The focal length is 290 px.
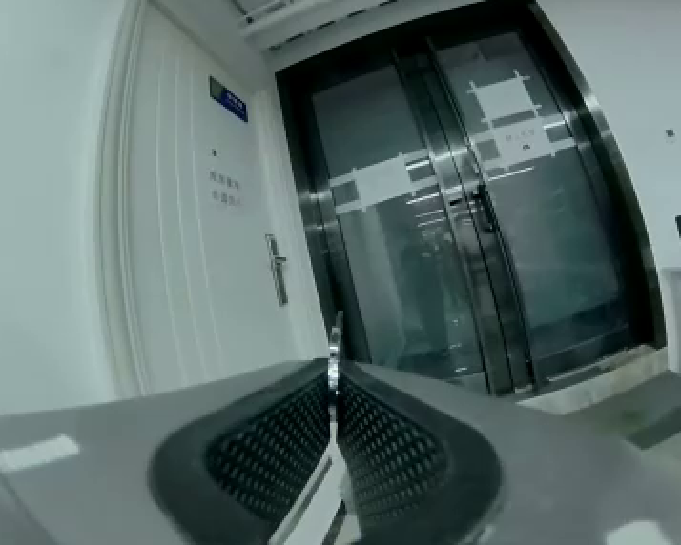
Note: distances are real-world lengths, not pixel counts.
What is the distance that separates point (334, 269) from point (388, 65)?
1.41m

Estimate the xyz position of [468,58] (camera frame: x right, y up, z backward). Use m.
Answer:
(0.844, 1.365, -1.460)

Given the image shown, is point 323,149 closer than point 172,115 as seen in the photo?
No

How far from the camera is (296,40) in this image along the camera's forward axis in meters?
1.69

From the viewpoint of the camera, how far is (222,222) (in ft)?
3.36

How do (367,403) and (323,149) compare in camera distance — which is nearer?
(367,403)

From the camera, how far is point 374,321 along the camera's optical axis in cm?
171.0

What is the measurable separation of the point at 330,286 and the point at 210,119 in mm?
1085

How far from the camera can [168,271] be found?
755mm

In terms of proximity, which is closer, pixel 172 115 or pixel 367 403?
pixel 367 403

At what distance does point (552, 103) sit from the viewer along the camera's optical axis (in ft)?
4.40

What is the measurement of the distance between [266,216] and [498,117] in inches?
58.17

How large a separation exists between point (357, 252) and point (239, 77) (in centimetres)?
120.5

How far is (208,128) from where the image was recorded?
100.9 cm

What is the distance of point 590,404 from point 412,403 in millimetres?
1962

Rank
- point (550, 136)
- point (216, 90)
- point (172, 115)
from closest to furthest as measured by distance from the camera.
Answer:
point (172, 115)
point (216, 90)
point (550, 136)

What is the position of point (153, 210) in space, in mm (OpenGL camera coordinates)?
(-528, 159, -722)

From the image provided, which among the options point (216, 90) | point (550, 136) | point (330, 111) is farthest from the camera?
point (330, 111)

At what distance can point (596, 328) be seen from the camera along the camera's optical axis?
1356mm

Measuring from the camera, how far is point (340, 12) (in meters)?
1.33

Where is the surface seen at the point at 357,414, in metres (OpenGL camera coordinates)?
(0.006, -0.049, -0.098)

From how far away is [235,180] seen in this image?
3.772 ft

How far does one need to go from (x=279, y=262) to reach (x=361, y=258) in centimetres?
57.0
